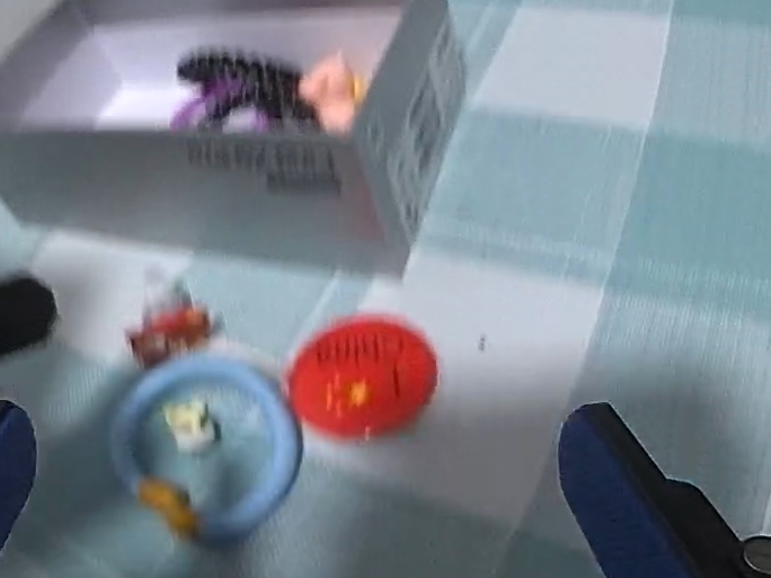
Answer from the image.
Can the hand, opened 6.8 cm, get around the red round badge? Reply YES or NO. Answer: YES
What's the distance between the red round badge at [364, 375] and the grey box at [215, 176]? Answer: ~7.3 cm
